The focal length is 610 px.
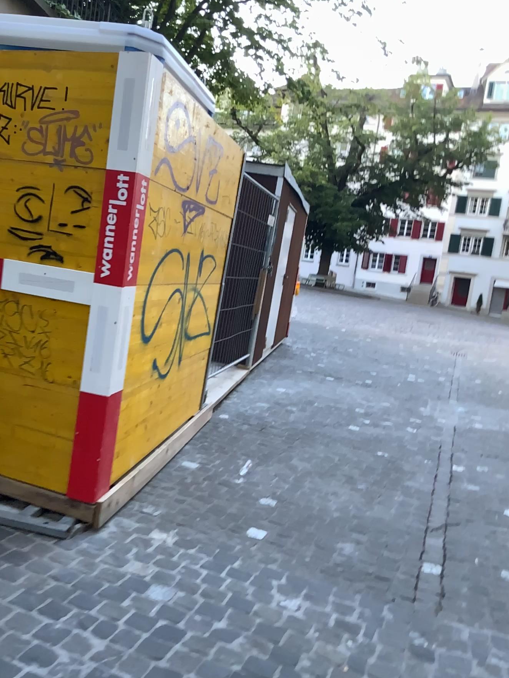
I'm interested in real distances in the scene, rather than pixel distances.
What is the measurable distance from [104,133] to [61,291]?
0.73 metres

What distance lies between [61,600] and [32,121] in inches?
81.4

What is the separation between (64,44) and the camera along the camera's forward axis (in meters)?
2.81

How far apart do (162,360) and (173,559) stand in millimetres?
1221

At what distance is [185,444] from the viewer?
425cm

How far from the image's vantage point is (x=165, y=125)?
116 inches

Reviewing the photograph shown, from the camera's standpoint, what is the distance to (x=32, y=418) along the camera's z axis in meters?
2.90

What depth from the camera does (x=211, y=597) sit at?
2480 mm

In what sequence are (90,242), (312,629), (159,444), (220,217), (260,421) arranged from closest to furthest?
1. (312,629)
2. (90,242)
3. (159,444)
4. (220,217)
5. (260,421)

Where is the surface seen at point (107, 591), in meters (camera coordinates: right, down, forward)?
(-0.56, 0.97, 2.36)

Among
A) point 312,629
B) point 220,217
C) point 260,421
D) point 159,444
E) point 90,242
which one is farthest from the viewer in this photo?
point 260,421

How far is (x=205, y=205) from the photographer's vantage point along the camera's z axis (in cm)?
389

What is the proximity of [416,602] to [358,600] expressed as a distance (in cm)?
25

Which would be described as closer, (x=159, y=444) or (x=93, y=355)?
(x=93, y=355)

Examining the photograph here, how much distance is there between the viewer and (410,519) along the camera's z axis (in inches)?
145

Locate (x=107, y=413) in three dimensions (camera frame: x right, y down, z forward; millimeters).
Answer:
(-684, 345, 2853)

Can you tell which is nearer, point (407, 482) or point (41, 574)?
point (41, 574)

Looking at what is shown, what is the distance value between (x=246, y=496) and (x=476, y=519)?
143 cm

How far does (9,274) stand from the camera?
2844 millimetres

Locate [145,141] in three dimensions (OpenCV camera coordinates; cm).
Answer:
(-48, -86, 265)

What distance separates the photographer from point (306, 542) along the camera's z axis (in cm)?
319

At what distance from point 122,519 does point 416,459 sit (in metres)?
2.67

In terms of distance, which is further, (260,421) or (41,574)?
(260,421)
